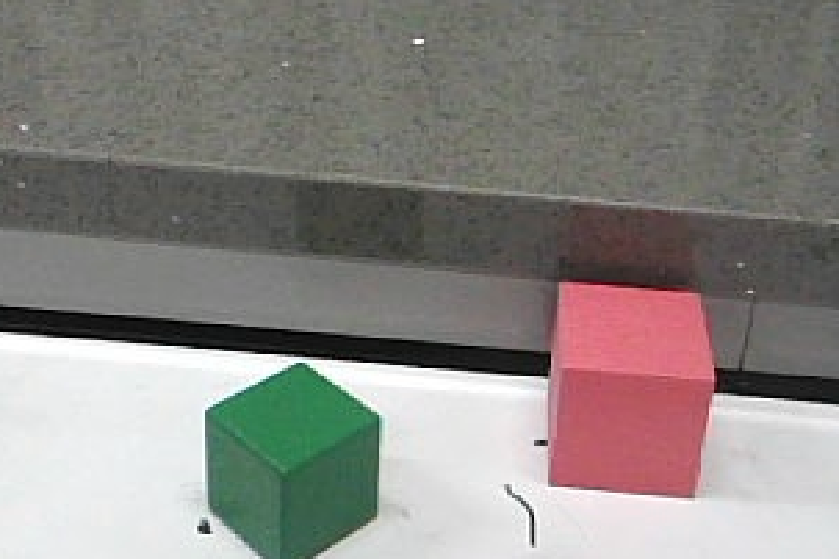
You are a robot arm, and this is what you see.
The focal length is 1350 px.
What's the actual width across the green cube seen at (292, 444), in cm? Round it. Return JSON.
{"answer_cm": 7}

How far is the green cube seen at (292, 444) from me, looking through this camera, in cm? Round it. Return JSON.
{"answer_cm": 49}

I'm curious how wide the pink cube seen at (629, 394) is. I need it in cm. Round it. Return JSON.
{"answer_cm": 6}

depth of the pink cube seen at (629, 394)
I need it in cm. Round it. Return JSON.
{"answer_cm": 53}

